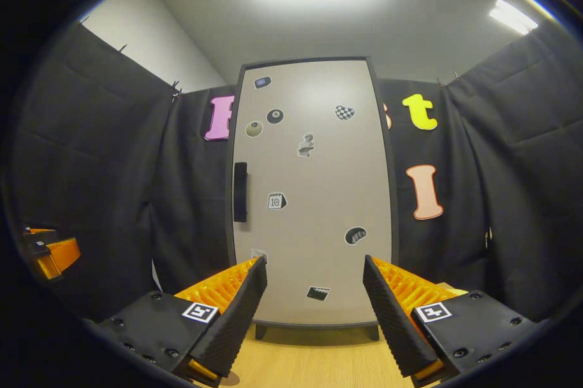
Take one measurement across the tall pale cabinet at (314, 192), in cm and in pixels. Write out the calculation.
True size ≈ 34.0 cm
Edges: (232, 195), (391, 191)
Apparent size = √((391 - 232)² + (195 - 191)²) = 159 px
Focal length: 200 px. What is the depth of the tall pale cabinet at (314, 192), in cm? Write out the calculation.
Distance = focal length × true size / apparent size = 200 × 34.0 / 159 = 42.8 cm
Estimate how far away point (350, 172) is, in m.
0.421
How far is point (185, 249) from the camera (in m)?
0.829
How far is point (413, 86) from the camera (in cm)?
100.7
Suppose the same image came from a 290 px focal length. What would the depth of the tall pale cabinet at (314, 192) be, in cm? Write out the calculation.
Distance = focal length × true size / apparent size = 290 × 34.0 / 159 = 62.0 cm
